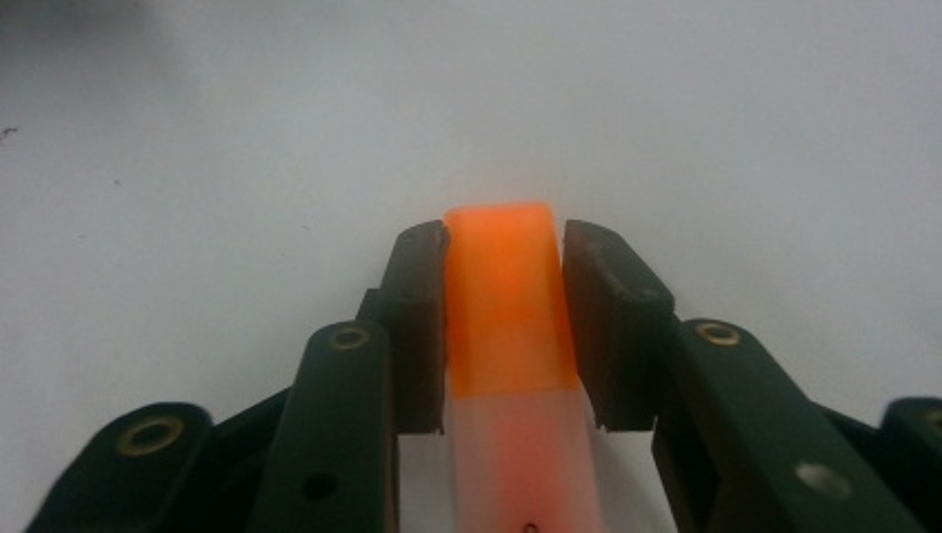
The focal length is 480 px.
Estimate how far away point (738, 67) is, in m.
0.139
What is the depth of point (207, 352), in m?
0.106
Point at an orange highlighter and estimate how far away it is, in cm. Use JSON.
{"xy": [525, 474], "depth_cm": 8.3}
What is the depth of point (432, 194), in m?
0.122
